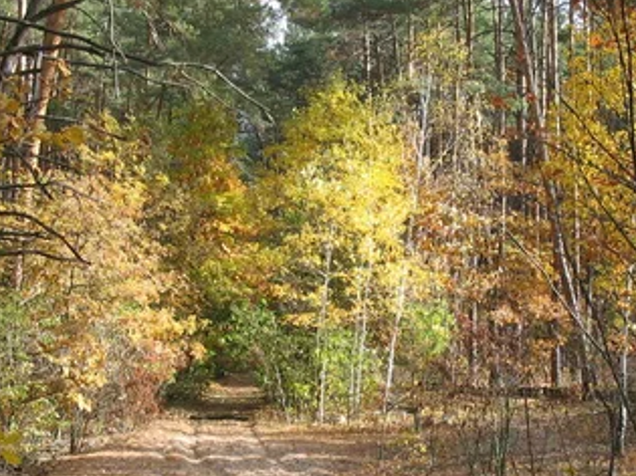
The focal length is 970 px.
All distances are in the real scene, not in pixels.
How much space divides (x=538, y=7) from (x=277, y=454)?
19660mm

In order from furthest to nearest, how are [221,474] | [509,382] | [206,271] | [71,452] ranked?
[206,271] > [71,452] > [221,474] > [509,382]

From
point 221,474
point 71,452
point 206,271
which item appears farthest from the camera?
point 206,271

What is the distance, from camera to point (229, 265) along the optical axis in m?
26.7

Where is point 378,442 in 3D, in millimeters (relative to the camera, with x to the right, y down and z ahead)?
(1172, 3963, 18690)

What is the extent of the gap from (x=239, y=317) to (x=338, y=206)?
15.4ft

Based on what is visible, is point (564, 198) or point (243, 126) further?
point (243, 126)

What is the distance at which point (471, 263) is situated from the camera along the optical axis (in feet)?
70.9

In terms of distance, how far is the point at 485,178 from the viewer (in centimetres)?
2202

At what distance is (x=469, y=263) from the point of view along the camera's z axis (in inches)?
841

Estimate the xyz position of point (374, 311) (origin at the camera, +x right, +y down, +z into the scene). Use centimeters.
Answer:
(135, 177, 2320)

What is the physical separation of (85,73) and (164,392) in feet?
29.5

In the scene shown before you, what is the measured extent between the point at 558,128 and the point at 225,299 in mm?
13297

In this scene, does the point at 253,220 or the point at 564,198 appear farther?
the point at 253,220

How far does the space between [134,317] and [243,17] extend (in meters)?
11.4

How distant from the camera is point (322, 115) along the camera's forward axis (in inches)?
1005

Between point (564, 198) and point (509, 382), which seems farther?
point (564, 198)

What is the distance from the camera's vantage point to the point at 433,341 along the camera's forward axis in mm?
21897

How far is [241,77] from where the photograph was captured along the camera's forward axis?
105 ft

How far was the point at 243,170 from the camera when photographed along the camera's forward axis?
3436cm

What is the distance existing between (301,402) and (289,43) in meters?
15.3

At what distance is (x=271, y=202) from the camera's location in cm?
2633

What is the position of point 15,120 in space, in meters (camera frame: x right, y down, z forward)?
(-1.21, -0.47, 3.93)
